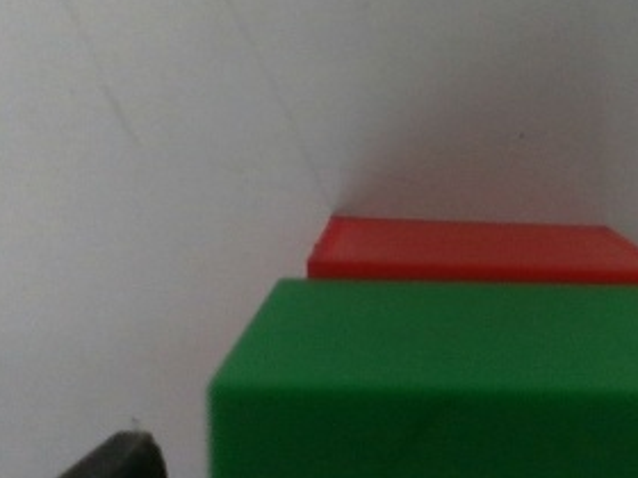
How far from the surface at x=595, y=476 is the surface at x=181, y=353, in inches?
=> 4.2 in
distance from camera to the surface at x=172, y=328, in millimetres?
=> 176 mm
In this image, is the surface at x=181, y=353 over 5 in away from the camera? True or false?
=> True
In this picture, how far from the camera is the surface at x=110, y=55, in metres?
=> 0.171 m
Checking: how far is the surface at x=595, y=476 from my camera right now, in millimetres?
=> 81 mm
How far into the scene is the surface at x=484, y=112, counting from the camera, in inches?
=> 6.7 in
